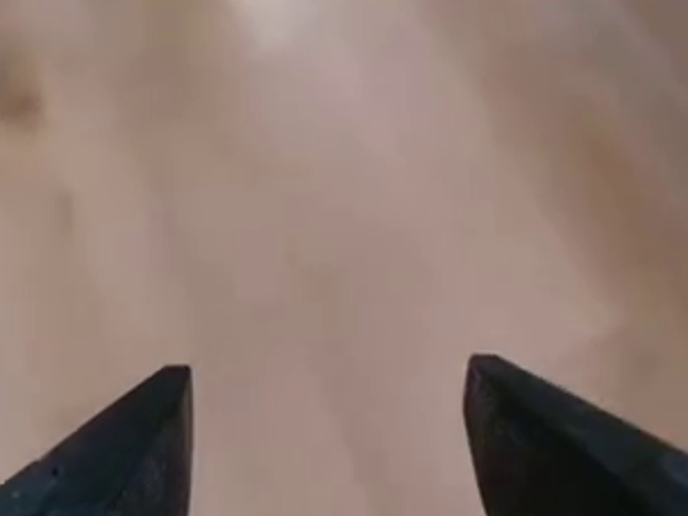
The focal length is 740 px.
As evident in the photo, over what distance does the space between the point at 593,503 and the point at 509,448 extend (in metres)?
0.018

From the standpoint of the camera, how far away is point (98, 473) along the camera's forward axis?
6.7 centimetres

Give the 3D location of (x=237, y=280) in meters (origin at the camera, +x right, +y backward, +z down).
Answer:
(-0.057, -0.386, 0.012)

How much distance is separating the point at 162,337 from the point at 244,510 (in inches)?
3.94

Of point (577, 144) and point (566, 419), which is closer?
point (566, 419)

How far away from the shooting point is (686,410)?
327 mm

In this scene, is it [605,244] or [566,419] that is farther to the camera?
[605,244]

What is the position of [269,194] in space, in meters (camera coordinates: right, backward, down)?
(-0.043, -0.406, -0.035)

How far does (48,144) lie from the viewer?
17.65 inches

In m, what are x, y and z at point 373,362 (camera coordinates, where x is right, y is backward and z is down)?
(0.013, -0.356, 0.050)

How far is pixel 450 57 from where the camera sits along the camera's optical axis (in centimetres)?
42.8

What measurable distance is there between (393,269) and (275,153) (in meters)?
0.100

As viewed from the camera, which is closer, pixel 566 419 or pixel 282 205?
pixel 566 419

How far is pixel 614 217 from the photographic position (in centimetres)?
37.1

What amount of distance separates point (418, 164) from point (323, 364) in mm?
120

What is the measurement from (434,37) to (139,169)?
188mm

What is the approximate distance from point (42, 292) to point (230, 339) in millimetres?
119

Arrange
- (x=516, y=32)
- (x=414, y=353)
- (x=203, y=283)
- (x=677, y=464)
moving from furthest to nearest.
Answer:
1. (x=516, y=32)
2. (x=203, y=283)
3. (x=414, y=353)
4. (x=677, y=464)

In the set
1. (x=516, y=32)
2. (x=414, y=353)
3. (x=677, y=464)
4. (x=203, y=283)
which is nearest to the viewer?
(x=677, y=464)

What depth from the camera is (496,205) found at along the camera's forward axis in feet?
1.255

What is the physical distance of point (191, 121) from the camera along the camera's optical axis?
437 millimetres

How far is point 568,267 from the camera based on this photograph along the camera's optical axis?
0.363m

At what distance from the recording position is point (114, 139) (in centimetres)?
44.0
